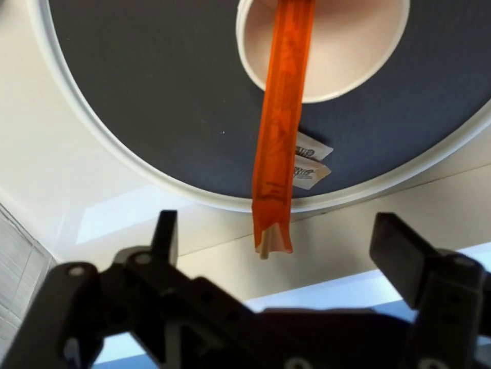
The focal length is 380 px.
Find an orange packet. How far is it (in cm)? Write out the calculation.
Pixel: (272, 203)
Edges: (260, 126), (297, 130)
Size in pixels = sqrt((297 - 260)**2 + (130 - 126)**2) = 37 px
Actual size ~ 2.2 cm
Depth = focal length * actual size / size in pixels = 380 * 2.2 / 37 = 22.6 cm
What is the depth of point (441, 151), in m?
0.41
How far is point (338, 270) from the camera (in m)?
0.47
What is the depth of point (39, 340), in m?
0.08
